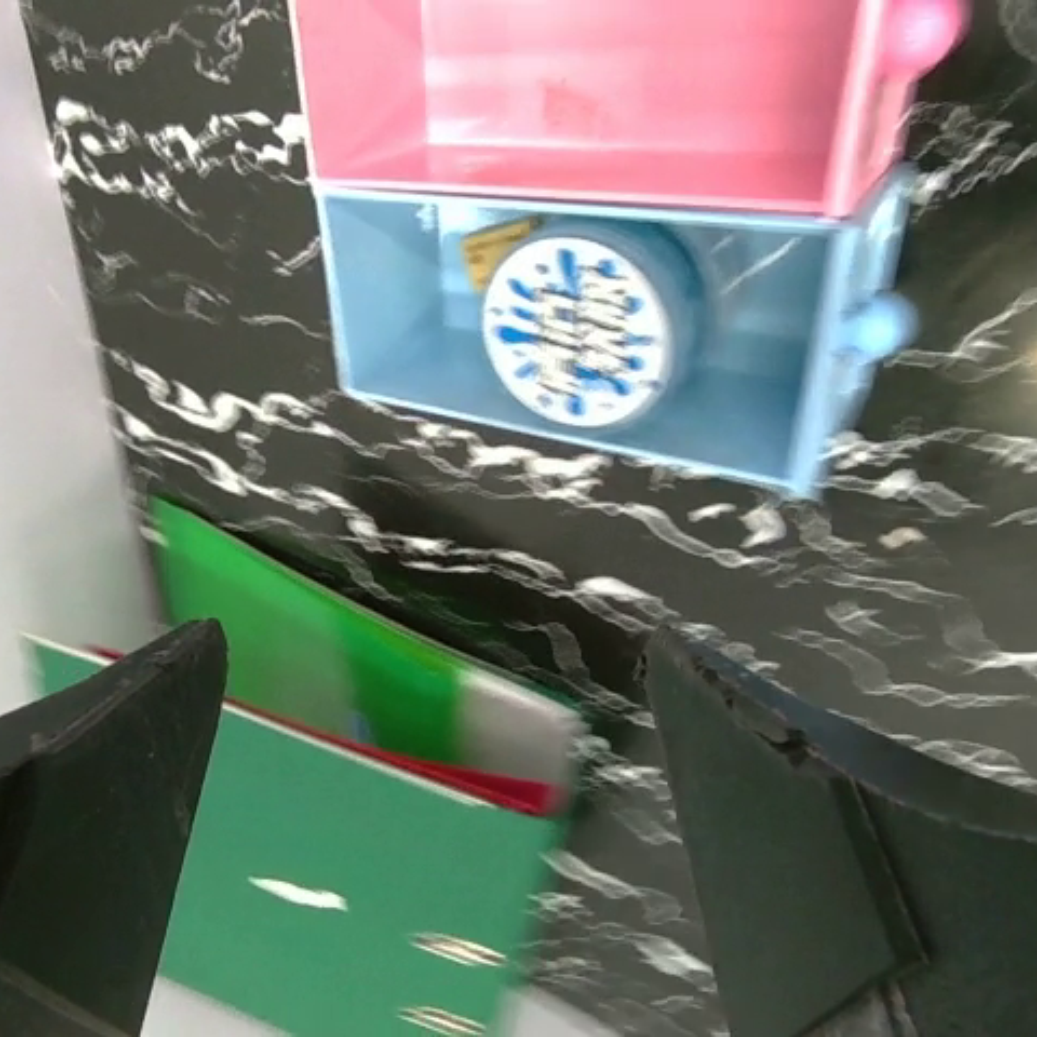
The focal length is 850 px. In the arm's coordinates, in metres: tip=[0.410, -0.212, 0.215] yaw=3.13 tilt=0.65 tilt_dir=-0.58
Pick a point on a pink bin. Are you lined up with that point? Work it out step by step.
Pink bin: pixel (761, 106)
Going straight down, the gripper lands at: (747, 342)
Offset right in the picture ≈ -0.009 m
Offset up in the picture ≈ 0.075 m
Picture right, in the arm's axes = (cos(yaw), sin(yaw)) = (cos(3.13), sin(3.13)) = (-1.000, 0.012)
Picture up, in the arm's axes = (-sin(yaw), cos(yaw)) = (-0.012, -1.000)
Move = offset right × picture right + offset up × picture up = -0.009 × (-1.000, 0.012) + 0.075 × (-0.012, -1.000) = (0.008, -0.075) m
Target = tip + move = (0.410, -0.212) + (0.008, -0.075) = (0.418, -0.287) m
Distance to move = √(0.008² + (-0.075)²) = 0.075 m
Lined up (within 0.02 m)? 0.075 ≥ 0.02, so no
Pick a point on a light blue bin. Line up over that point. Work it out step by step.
Light blue bin: pixel (800, 307)
Going straight down, the gripper lands at: (747, 342)
Offset right in the picture ≈ 0.015 m
Offset up in the picture ≈ 0.015 m
Picture right, in the arm's axes = (cos(yaw), sin(yaw)) = (cos(3.13), sin(3.13)) = (-1.000, 0.012)
Picture up, in the arm's axes = (-sin(yaw), cos(yaw)) = (-0.012, -1.000)
Move = offset right × picture right + offset up × picture up = 0.015 × (-1.000, 0.012) + 0.015 × (-0.012, -1.000) = (-0.015, -0.015) m
Target = tip + move = (0.410, -0.212) + (-0.015, -0.015) = (0.395, -0.227) m
Distance to move = √((-0.015)² + (-0.015)²) = 0.021 m
Already lined up (within 0.02 m)? 0.021 ≥ 0.02, so no
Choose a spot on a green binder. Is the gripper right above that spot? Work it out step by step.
Green binder: pixel (353, 897)
Going straight down, the gripper lands at: (747, 342)
Offset right in the picture ≈ -0.123 m
Offset up in the picture ≈ -0.300 m
Picture right, in the arm's axes = (cos(yaw), sin(yaw)) = (cos(3.13), sin(3.13)) = (-1.000, 0.012)
Picture up, in the arm's axes = (-sin(yaw), cos(yaw)) = (-0.012, -1.000)
Move = offset right × picture right + offset up × picture up = -0.123 × (-1.000, 0.012) + (-0.300) × (-0.012, -1.000) = (0.127, 0.299) m
Target = tip + move = (0.410, -0.212) + (0.127, 0.299) = (0.537, 0.087) m
Distance to move = √(0.127² + 0.299²) = 0.325 m
Lined up (within 0.02 m)? 0.325 ≥ 0.02, so no
